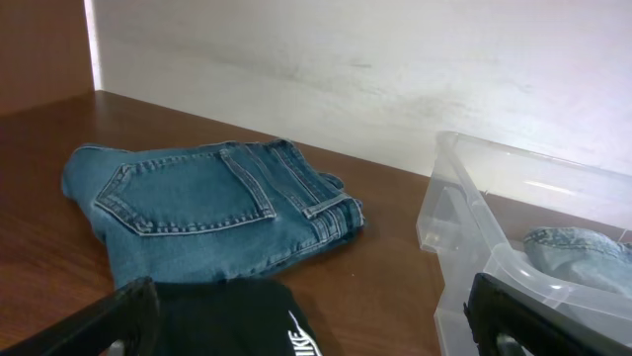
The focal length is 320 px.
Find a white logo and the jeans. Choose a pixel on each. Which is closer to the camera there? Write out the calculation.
White logo: at (303, 341), depth ≈ 23.8 cm
Jeans: at (211, 213), depth ≈ 31.2 cm
Compare the depths: 23.8 < 31.2
Closer: white logo
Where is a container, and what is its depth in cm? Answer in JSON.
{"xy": [506, 189], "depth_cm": 42.5}
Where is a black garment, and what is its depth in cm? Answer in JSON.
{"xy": [229, 319], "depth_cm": 24.2}
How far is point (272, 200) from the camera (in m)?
0.350
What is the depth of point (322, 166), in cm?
56.9
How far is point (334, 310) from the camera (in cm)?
30.8
